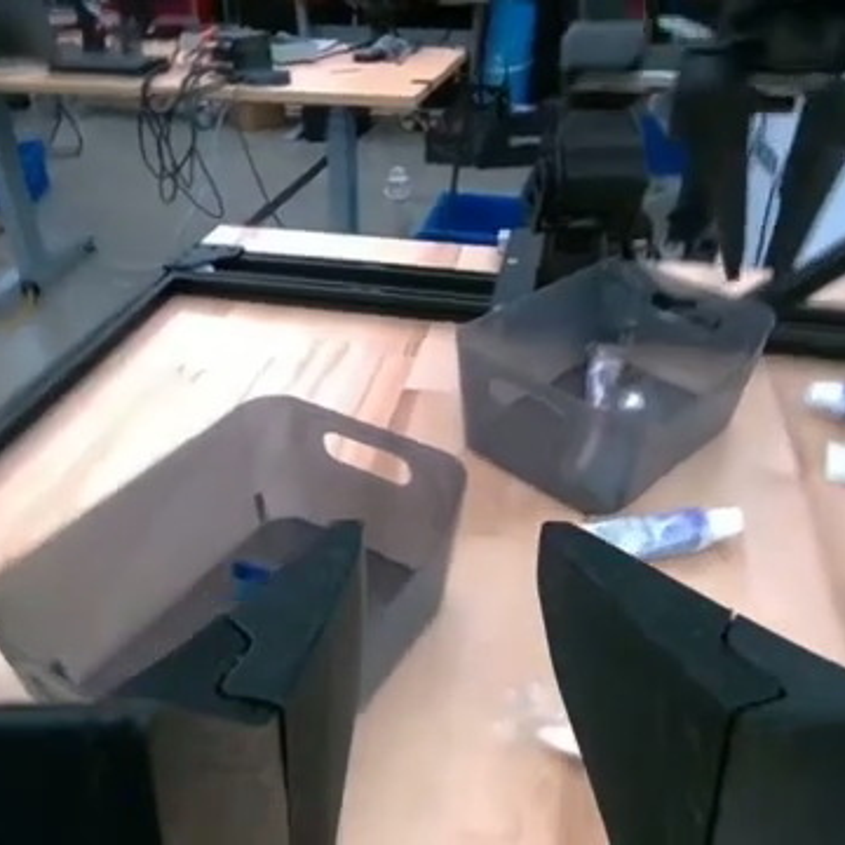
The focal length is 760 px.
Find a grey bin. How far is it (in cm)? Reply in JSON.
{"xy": [592, 454], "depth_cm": 44.2}
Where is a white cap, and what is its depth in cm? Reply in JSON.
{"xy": [726, 517], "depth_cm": 43.4}
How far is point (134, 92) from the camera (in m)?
1.930
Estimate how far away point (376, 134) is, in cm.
361.9
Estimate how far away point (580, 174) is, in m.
0.564
